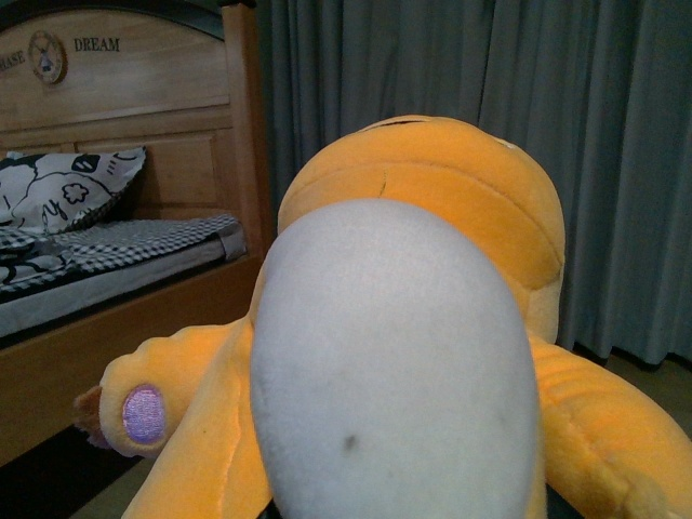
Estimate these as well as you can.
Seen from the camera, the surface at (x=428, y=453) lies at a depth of 8 centimeters.
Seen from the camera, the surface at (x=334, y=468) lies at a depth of 8 centimeters.
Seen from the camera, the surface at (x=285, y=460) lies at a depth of 9 centimeters.
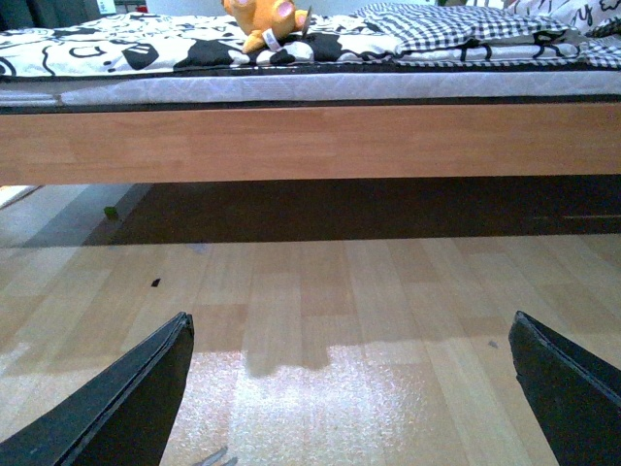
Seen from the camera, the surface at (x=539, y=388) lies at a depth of 9 centimeters.
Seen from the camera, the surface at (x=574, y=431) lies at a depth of 8 centimeters.
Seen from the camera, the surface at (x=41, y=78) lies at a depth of 88 centimeters.
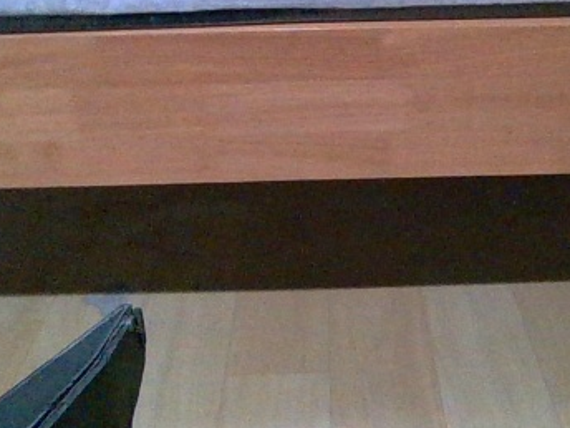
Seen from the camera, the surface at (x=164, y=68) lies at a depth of 66 centimeters.
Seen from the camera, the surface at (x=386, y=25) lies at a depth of 62 centimeters.
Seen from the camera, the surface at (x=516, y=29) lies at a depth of 61 centimeters.
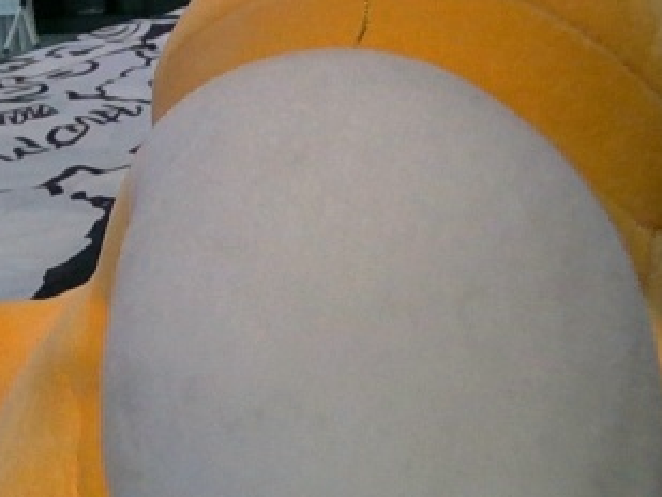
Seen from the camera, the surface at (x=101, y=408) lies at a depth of 10 centimeters.
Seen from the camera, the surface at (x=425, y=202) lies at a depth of 9 centimeters.
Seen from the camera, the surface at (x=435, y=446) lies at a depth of 8 centimeters.
